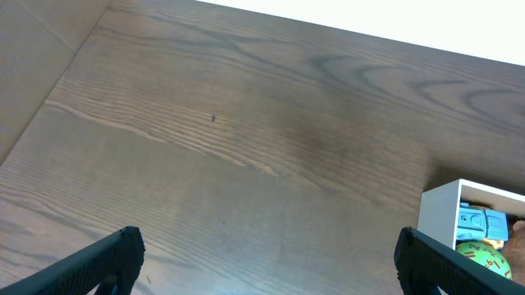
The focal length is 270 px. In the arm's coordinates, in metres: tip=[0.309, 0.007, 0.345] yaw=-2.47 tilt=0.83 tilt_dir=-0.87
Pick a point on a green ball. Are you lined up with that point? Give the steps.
Green ball: at (477, 250)
Spot straight below the gripper: (270, 249)
Gap right in the image ~ 0.268 m
Gap up in the image ~ -0.001 m
Image right, in the arm's axes = (cos(yaw), sin(yaw)) = (cos(-2.47), sin(-2.47)) = (-0.783, -0.622)
Image up, in the arm's axes = (-sin(yaw), cos(yaw)) = (0.622, -0.783)
Move = gap right * image right + gap up * image up = 0.268 * (-0.783, -0.622) + (-0.001) * (0.622, -0.783) = (-0.210, -0.166) m
New position = tip + move = (0.309, 0.007) + (-0.210, -0.166) = (0.099, -0.159) m
Length of the move = sqrt((-0.210)**2 + (-0.166)**2) = 0.268 m
Lined up (within 0.02 m)? 0.268 >= 0.02, so no
